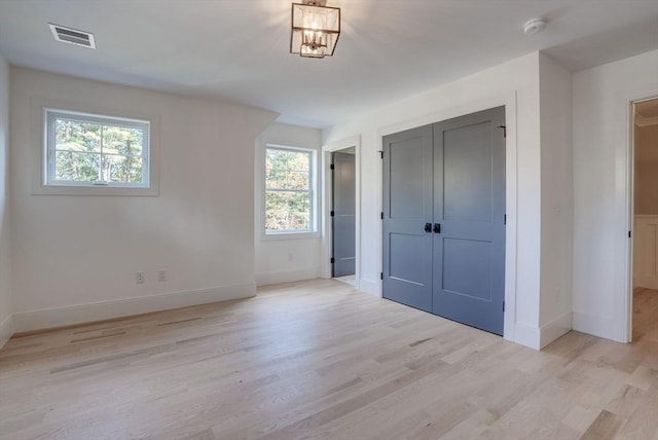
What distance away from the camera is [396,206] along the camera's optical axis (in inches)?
154

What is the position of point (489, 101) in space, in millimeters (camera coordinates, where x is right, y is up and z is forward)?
(1460, 1077, 2895)

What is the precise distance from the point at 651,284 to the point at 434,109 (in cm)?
397

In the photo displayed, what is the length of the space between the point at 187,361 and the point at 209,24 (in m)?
2.45

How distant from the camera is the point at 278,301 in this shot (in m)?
3.94

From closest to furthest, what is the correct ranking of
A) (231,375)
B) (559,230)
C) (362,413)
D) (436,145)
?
(362,413) → (231,375) → (559,230) → (436,145)

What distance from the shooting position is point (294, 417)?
1.76 metres

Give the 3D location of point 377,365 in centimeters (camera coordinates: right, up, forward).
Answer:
(35, -106, 232)

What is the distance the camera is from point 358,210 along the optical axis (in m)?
4.45

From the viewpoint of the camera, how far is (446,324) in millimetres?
3154

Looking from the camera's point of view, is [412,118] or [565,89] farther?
[412,118]

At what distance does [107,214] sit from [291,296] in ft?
7.43

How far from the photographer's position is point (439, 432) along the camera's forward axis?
5.37ft

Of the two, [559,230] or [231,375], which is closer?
[231,375]

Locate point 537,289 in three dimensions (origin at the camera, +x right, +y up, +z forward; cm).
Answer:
(171, -57, 263)

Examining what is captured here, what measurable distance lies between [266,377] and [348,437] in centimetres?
77

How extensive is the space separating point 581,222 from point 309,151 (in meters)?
3.71

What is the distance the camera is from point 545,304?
2.68 metres

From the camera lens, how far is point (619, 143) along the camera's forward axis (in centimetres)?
271

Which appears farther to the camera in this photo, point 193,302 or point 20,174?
point 193,302

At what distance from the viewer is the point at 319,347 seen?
2625 mm

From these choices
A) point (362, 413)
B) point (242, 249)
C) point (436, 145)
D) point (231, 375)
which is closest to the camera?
point (362, 413)

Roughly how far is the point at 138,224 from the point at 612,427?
4.14 meters
